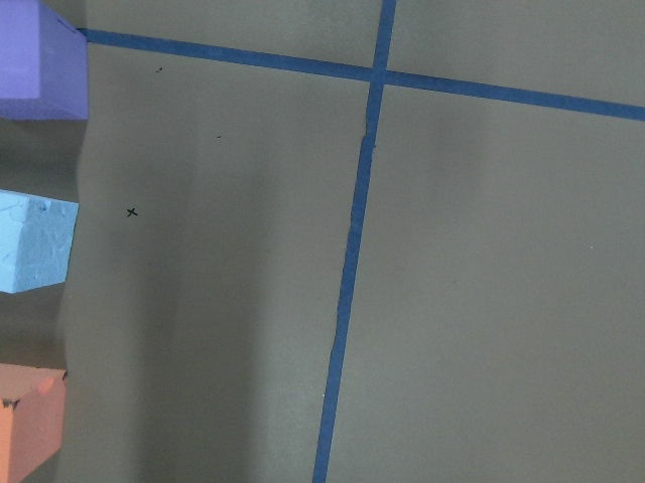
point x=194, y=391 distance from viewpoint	35 cm
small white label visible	no
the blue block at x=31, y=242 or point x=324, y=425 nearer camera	the blue block at x=31, y=242
